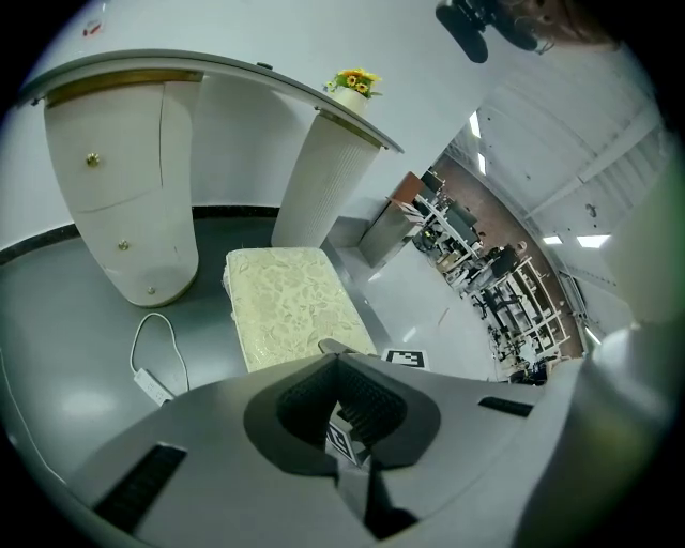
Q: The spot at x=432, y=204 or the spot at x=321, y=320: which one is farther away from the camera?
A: The spot at x=432, y=204.
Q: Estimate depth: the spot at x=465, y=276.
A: 2.73 m.
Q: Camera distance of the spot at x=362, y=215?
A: 1.61 m.
